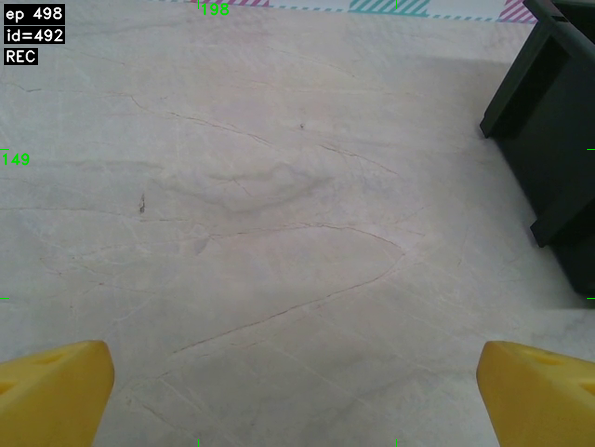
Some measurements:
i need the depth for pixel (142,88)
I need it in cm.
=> Approximately 25.8 centimeters
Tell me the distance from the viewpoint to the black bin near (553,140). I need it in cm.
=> Approximately 19.3 centimeters
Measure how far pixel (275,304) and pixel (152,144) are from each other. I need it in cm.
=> Approximately 12.9 centimeters
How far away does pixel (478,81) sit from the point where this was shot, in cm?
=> Approximately 30.4 centimeters
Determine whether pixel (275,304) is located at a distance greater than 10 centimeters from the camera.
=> Yes
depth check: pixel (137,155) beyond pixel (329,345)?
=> Yes
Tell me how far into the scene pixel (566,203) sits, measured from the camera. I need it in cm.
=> Approximately 17.2 centimeters
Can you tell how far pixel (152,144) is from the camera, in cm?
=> Approximately 22.2 centimeters
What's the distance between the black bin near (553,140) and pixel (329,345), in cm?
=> Approximately 16.2 centimeters
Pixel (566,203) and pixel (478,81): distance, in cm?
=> Approximately 17.4 centimeters
